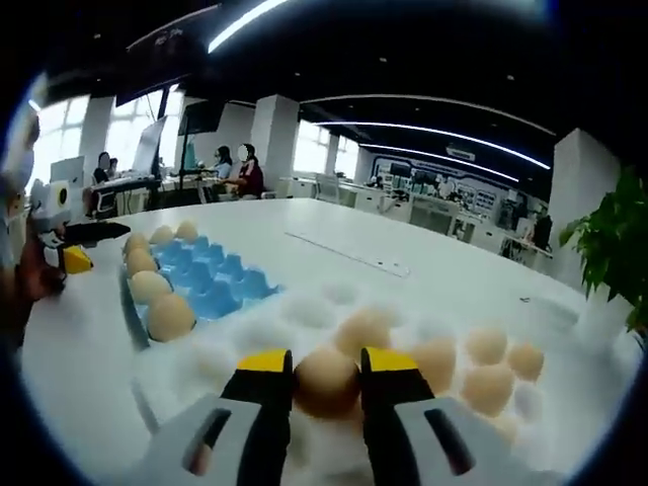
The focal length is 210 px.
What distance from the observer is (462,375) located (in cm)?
11.5

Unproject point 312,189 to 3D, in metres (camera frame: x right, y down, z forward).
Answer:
(-0.240, -0.970, 3.280)

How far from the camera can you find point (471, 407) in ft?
0.281

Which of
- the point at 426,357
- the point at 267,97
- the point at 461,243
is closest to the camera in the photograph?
the point at 426,357

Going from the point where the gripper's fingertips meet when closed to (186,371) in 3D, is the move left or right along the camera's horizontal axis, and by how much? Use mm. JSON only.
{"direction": "left", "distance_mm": 97}

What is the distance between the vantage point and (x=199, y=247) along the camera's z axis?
284 mm

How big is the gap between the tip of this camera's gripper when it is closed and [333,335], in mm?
29

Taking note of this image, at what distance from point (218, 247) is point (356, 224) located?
0.515 m

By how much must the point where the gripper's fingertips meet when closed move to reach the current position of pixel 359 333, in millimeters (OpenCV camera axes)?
(12, 3, 14)

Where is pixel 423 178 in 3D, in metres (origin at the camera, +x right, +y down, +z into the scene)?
(2.627, -1.981, 5.181)

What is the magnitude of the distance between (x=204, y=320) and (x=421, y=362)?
0.160m

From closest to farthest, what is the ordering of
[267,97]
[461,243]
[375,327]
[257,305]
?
[375,327] → [257,305] → [461,243] → [267,97]

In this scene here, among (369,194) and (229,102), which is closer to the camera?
(369,194)

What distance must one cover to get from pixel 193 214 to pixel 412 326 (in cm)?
66.1

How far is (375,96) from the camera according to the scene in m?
3.100

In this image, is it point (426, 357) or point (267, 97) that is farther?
point (267, 97)

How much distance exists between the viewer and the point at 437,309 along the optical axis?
0.884 feet

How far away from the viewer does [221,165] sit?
89.43 inches

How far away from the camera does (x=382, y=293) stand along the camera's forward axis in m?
0.298

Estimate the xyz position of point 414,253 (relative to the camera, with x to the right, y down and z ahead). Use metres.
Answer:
(0.219, 0.006, 0.507)

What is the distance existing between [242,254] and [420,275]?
1.073ft

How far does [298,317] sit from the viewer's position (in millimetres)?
169

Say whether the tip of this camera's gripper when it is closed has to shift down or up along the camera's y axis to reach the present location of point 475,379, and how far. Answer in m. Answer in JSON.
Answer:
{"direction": "down", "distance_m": 0.032}

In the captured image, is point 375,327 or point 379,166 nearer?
point 375,327

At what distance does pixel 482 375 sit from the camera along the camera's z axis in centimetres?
9.8

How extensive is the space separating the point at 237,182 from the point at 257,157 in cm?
215.7

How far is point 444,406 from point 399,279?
308 millimetres
